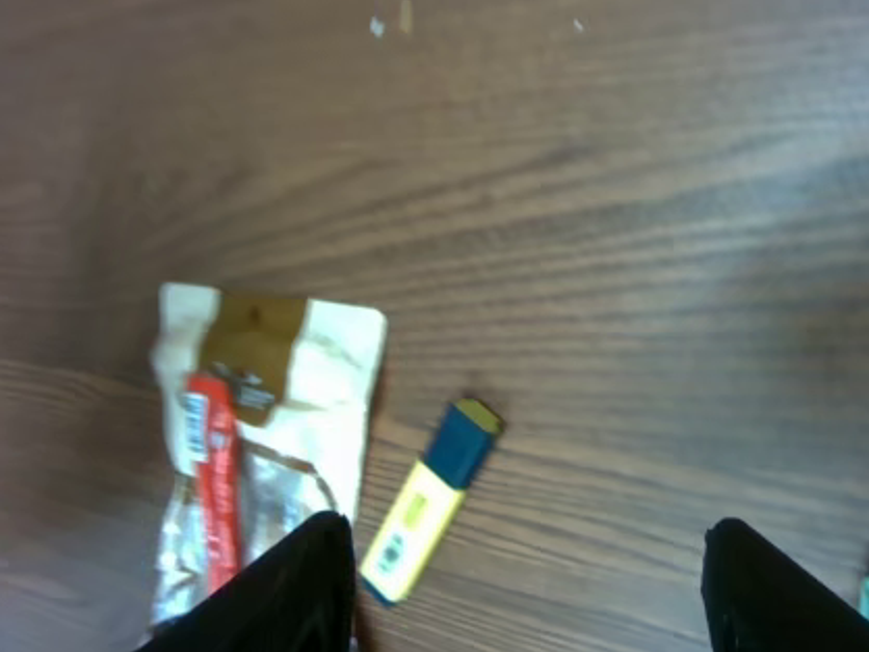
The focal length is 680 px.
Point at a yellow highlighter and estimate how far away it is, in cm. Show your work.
Pixel: (427, 503)
Edge pixels: (403, 486), (454, 514)
Apparent size = sqrt((454 - 403)^2 + (514 - 486)^2) = 58 px
Real size ≈ 2.6 cm
Distance from the camera = focal length * real size / apparent size = 680 * 2.6 / 58 = 30.5 cm
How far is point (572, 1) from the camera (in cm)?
25.3
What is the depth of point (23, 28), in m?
0.416
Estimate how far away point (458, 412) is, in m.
0.283
